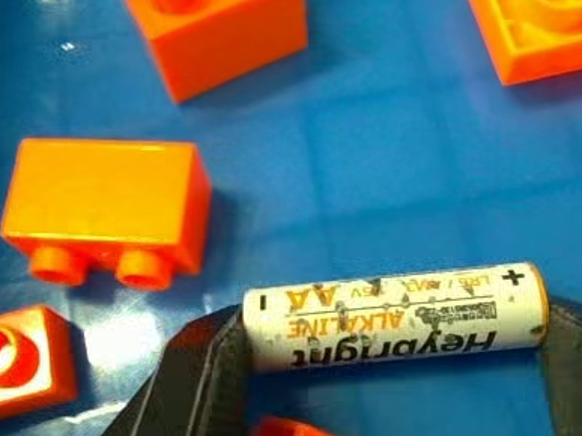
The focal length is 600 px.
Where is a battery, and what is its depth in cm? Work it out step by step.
Pixel: (491, 307)
Endpoints: (248, 332), (546, 302)
Span in the image = sqrt((546 - 248)**2 + (332 - 302)**2) = 300 px
Real span ~ 4.9 cm
Distance from the camera = focal length * real span / span in the image = 600 * 4.9 / 300 = 9.8 cm
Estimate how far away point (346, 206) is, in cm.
11.7
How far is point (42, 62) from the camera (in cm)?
12.9
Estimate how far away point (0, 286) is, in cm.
11.4
